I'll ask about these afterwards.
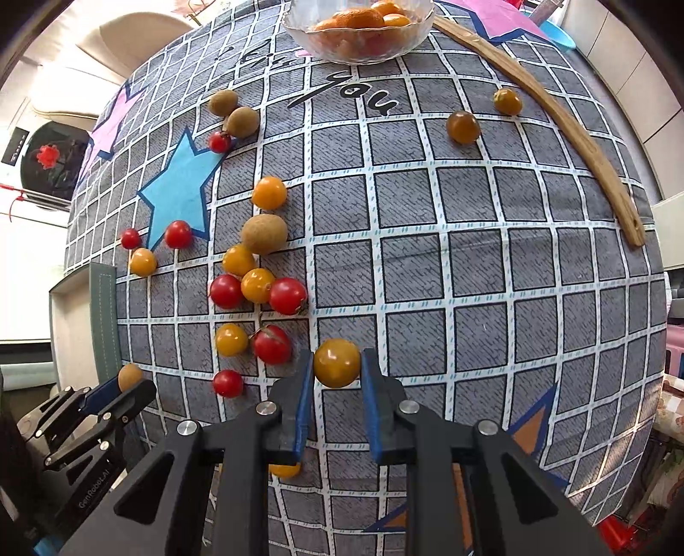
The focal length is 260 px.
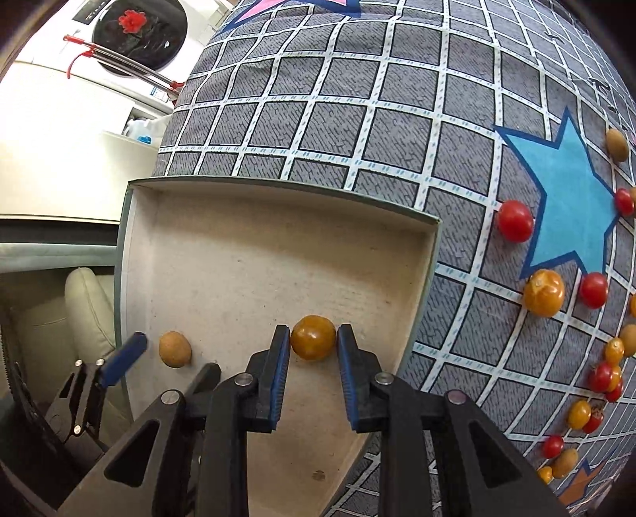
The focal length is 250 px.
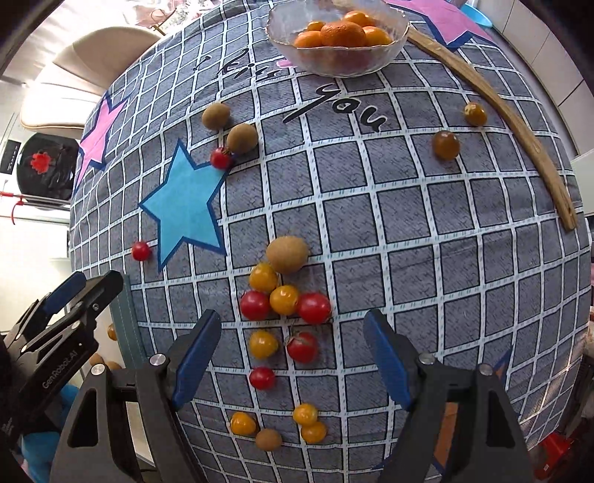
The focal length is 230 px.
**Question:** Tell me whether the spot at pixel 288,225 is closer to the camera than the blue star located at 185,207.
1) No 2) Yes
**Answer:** 2

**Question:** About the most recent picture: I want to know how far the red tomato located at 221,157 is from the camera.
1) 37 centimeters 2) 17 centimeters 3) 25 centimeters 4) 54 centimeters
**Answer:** 2

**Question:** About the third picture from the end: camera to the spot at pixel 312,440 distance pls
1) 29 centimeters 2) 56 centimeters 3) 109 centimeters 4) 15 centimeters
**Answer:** 4

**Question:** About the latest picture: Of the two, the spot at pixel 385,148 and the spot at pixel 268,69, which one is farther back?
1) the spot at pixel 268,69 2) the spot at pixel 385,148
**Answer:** 1

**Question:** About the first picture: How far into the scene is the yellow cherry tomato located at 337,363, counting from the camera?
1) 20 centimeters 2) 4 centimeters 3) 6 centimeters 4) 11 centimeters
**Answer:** 4

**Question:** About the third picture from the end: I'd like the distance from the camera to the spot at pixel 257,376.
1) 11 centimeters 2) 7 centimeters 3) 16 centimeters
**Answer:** 3

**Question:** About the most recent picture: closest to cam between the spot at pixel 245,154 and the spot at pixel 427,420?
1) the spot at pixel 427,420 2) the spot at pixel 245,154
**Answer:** 1

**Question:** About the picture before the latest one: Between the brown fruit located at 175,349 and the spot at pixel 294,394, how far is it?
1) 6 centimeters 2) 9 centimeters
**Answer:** 2

